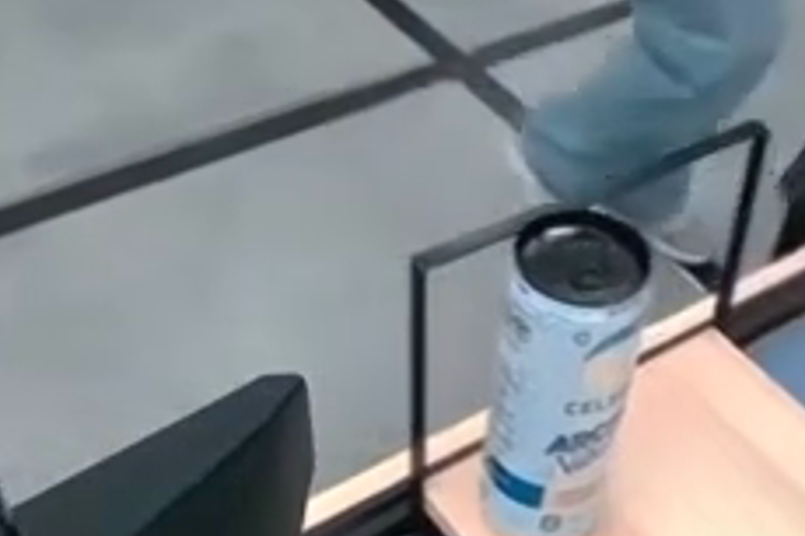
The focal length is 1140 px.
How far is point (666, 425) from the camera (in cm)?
58.9
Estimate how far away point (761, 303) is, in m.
0.727
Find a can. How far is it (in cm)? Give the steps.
Position in the image: (568, 376)
Edge pixels: (499, 368), (630, 387)
Span in pixels = √((630 - 499)² + (387 - 368)²) = 132 px
True span ≈ 5.4 cm
Depth = focal length · true span / span in pixels = 1140 · 5.4 / 132 = 46.6 cm
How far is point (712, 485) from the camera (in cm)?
56.4
